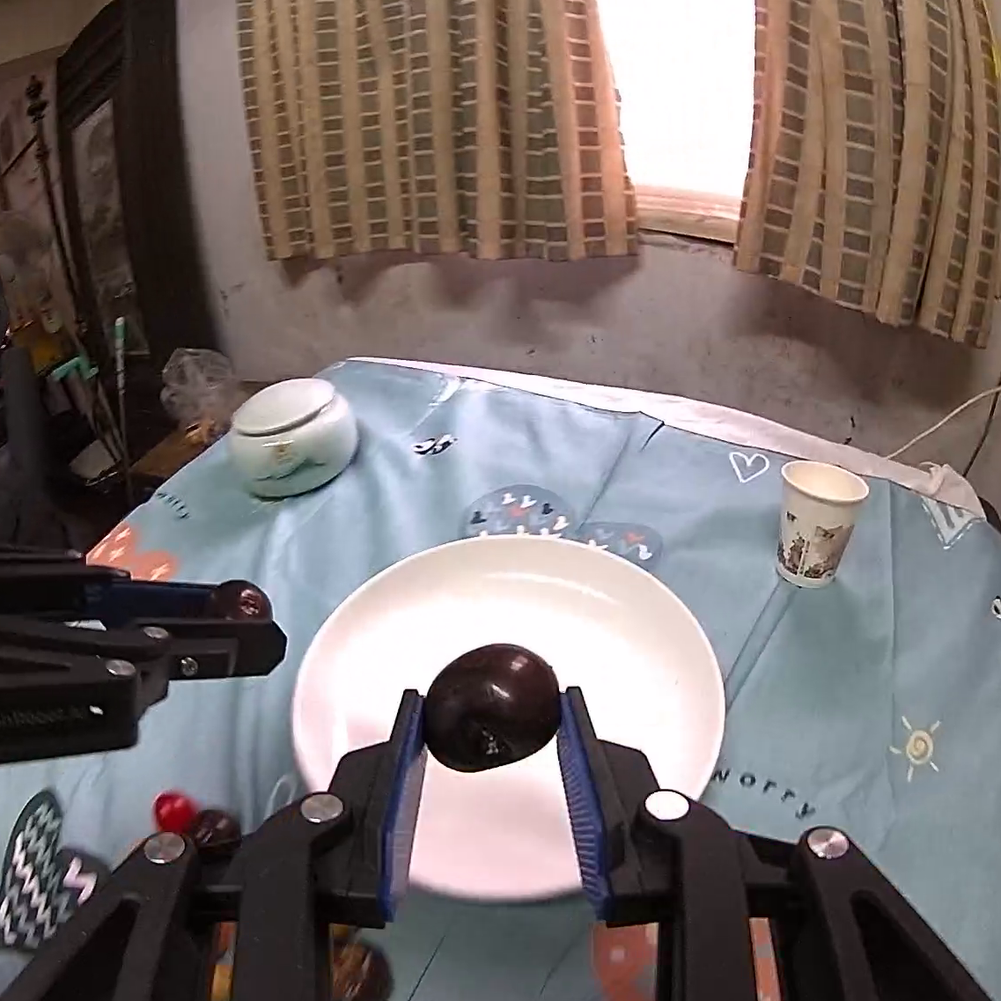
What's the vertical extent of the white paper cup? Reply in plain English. The white paper cup rises 77 mm from the tabletop.
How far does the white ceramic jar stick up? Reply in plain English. The white ceramic jar stands 83 mm high.
